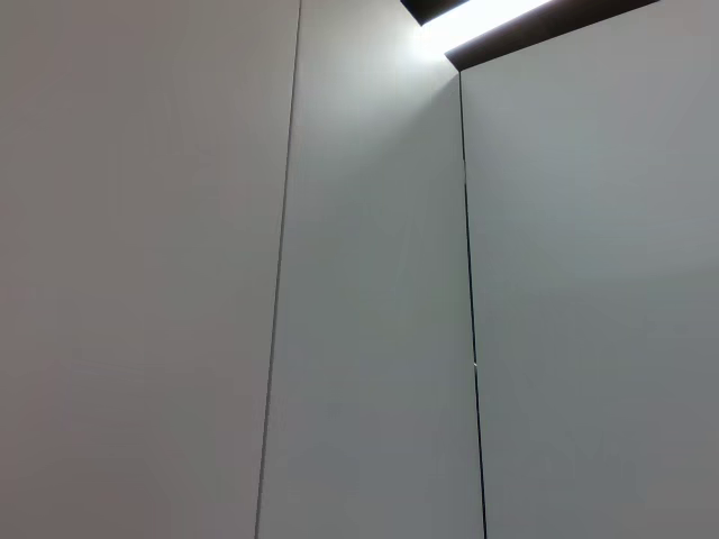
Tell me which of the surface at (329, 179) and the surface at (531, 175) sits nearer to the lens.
Pretty sure it's the surface at (329, 179).

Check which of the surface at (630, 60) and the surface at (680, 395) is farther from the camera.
The surface at (630, 60) lies farther out.

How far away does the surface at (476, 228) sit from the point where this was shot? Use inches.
It's roughly 39.9 in from the lens.

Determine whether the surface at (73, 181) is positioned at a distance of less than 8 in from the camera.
No.

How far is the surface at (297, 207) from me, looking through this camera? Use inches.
I'd estimate 25.4 in.

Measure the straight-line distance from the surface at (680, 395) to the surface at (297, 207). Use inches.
Roughly 19.7 in.

